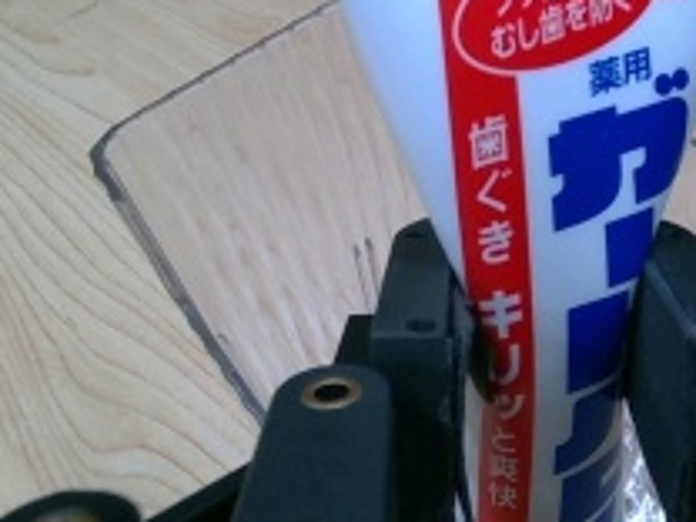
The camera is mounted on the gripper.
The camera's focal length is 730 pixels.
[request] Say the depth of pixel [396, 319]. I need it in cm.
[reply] Close to 7.9 centimeters.
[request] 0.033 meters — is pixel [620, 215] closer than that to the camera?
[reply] no
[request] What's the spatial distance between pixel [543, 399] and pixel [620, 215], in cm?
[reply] Roughly 2.5 centimeters.
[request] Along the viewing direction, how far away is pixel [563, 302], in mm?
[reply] About 83 millimeters from the camera.
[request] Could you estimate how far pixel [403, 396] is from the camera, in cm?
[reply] About 7.7 centimeters from the camera.
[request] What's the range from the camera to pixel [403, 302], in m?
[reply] It's 0.082 meters away.
